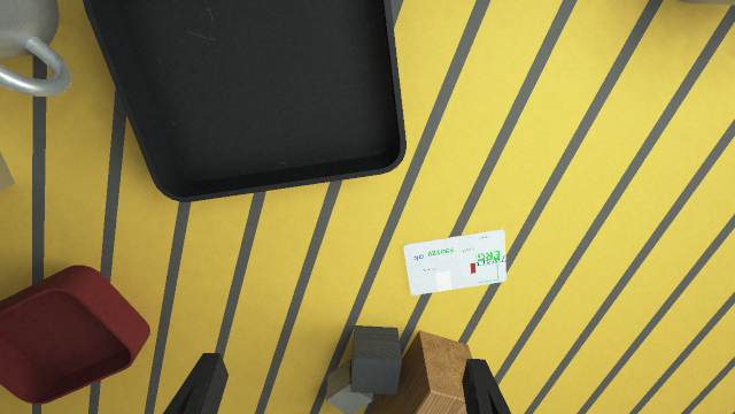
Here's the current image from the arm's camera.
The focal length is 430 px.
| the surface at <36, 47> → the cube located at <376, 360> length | 33.0cm |
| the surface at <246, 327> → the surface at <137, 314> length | 9.7cm |
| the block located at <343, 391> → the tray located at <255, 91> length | 27.5cm |
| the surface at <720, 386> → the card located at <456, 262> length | 33.2cm |
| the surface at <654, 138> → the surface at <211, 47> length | 33.2cm |
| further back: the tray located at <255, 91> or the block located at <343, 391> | The block |
